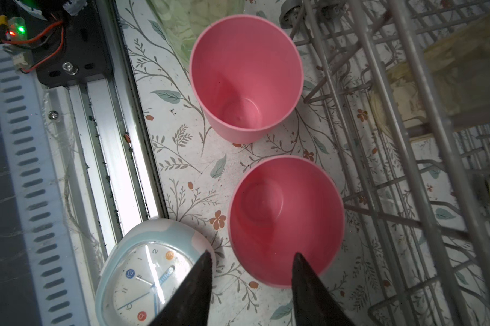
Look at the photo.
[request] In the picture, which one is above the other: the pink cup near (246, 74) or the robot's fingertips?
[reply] The pink cup near (246, 74)
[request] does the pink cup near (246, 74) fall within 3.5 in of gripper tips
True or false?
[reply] False
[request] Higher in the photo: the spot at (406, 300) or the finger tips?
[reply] The finger tips
